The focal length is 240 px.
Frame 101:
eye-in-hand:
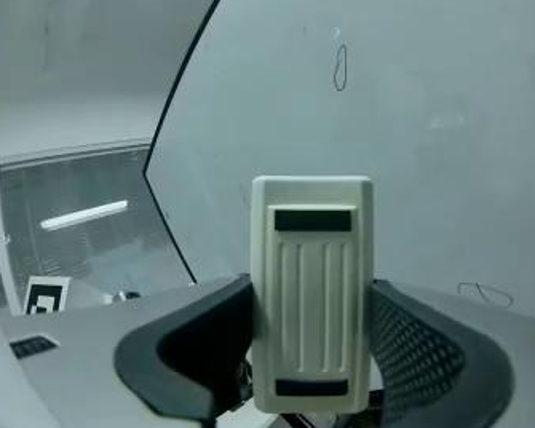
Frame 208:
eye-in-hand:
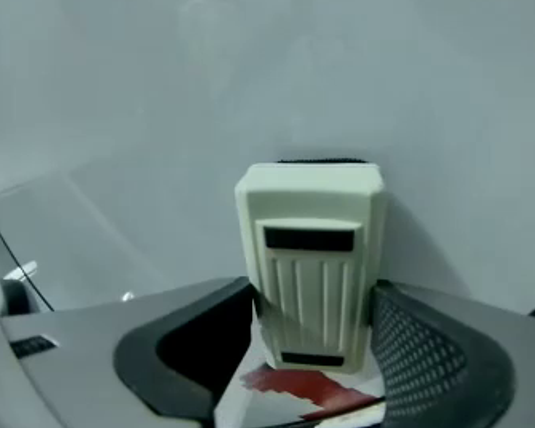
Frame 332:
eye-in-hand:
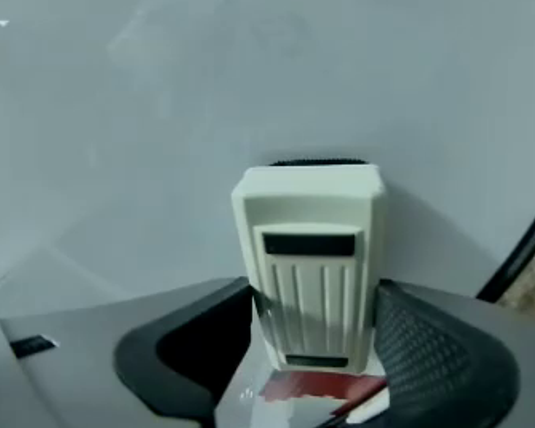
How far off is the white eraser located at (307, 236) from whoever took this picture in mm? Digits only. 90
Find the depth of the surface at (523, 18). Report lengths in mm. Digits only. 44
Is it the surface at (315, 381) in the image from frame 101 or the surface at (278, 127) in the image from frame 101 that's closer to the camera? surface at (315, 381) in the image from frame 101
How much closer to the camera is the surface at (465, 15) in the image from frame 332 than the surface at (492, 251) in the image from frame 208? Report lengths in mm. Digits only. 37
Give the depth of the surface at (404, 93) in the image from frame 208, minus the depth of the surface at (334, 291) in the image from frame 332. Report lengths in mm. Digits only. -24
